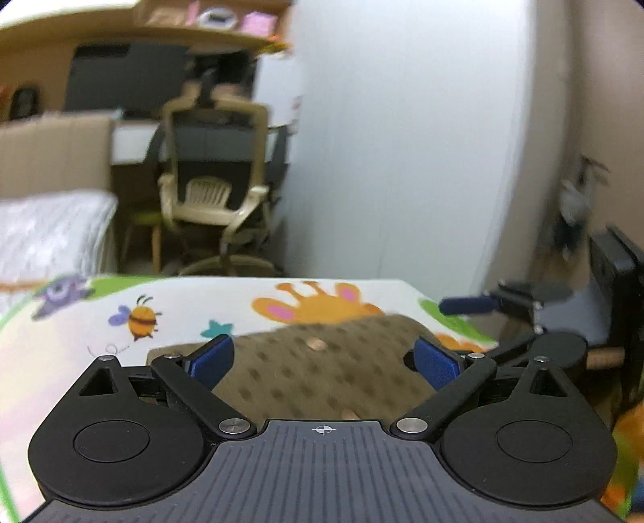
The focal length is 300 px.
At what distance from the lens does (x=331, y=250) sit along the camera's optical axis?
1321 mm

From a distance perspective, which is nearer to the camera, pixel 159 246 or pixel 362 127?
pixel 362 127

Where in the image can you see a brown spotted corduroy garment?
(322, 370)

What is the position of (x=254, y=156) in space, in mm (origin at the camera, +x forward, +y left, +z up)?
(1052, 264, 411)

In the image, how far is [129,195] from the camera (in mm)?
1281

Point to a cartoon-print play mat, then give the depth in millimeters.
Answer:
[181, 306], 352 millimeters

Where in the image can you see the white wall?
[403, 141]

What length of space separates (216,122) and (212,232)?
45.7cm

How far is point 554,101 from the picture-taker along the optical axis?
69.7 cm

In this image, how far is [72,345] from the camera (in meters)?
0.237

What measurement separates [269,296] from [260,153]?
79.5cm

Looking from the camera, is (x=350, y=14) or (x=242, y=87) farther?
(x=242, y=87)

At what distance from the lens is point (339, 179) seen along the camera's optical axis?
1.206 m

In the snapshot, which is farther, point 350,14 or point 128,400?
point 350,14

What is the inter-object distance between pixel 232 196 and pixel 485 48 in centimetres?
103.9

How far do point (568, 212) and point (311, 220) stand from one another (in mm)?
1109

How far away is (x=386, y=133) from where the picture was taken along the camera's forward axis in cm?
96.2

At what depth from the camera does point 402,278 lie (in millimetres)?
1010

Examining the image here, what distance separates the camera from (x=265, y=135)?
3.288ft

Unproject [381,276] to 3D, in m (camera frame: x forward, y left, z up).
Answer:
(1.091, -0.205, -0.035)
